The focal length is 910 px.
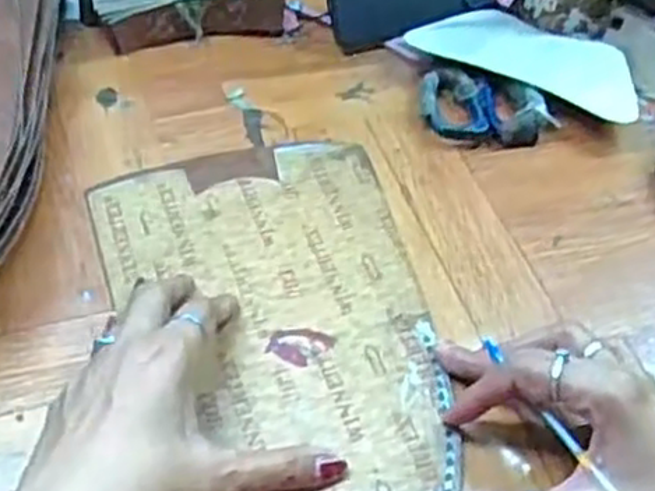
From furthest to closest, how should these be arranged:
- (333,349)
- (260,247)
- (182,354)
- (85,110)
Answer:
(85,110) > (260,247) > (333,349) > (182,354)

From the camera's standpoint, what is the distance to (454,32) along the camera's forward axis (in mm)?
646

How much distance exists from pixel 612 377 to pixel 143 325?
0.208 metres

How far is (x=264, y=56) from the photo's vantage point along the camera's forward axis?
0.643 metres

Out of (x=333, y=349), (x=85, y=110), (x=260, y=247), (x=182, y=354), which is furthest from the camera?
(x=85, y=110)

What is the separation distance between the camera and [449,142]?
0.587 metres

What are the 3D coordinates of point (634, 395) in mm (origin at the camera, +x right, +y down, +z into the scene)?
(129, 63, 380)

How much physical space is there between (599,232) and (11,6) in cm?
37.8

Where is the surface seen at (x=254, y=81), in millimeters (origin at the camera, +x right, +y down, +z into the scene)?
(-50, -113, 623)

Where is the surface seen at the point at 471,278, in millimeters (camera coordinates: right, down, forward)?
(80, 18, 505)

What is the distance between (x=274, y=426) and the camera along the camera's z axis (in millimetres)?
436

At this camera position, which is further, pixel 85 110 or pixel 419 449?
pixel 85 110

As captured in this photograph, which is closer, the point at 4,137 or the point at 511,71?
the point at 4,137

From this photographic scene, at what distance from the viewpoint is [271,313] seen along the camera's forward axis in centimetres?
48.1

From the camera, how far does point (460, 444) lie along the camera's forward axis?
16.90 inches

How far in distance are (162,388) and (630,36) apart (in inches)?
18.33

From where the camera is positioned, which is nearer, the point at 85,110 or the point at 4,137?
the point at 4,137

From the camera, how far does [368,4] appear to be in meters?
0.637

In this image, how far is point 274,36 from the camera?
65.5 cm

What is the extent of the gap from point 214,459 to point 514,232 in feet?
0.783

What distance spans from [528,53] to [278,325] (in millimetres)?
293

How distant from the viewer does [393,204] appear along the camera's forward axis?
1.782ft
